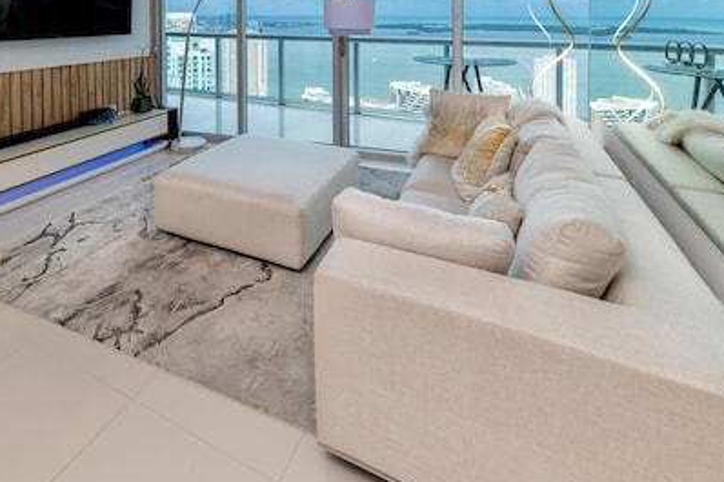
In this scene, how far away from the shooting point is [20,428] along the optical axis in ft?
5.87

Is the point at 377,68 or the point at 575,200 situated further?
the point at 377,68

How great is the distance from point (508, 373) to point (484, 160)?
182 cm

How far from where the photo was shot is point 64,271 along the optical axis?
112 inches

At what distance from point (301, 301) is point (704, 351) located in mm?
1754

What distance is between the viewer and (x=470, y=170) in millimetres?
3030

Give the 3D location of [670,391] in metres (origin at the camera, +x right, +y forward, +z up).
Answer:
(0.61, 1.22, -0.30)

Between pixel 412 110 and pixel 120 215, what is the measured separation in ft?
10.4

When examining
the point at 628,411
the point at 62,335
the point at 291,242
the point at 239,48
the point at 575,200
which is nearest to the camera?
the point at 628,411

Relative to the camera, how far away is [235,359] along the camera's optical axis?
2.23m

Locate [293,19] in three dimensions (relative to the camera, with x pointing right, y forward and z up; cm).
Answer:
(-71, 549, 228)

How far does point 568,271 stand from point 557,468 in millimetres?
466

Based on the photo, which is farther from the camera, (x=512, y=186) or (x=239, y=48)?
(x=239, y=48)

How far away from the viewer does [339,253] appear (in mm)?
1629

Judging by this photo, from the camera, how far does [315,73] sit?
18.5 ft

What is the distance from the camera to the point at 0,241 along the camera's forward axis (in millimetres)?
3168

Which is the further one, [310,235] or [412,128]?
[412,128]

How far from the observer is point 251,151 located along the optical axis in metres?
3.61

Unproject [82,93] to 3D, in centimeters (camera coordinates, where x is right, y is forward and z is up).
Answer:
(-256, 474, 135)

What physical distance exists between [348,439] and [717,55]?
1679 mm

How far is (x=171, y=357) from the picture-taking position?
2209 millimetres

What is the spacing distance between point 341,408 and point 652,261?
96 centimetres

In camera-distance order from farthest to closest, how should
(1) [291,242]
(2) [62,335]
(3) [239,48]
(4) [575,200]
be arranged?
(3) [239,48]
(1) [291,242]
(2) [62,335]
(4) [575,200]
